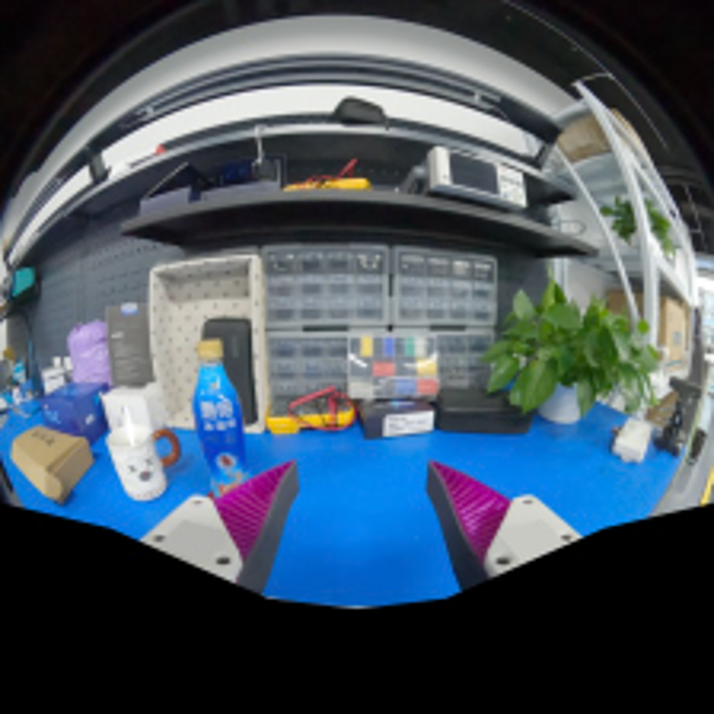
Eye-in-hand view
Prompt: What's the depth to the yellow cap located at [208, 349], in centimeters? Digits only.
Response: 27

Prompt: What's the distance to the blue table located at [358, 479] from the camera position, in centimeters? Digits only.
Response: 39

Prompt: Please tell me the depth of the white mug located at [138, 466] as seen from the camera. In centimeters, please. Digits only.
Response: 26

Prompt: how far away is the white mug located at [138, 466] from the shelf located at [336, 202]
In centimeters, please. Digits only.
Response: 53

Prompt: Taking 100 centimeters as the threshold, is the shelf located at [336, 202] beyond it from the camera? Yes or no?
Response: no

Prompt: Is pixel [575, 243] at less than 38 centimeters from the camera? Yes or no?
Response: no

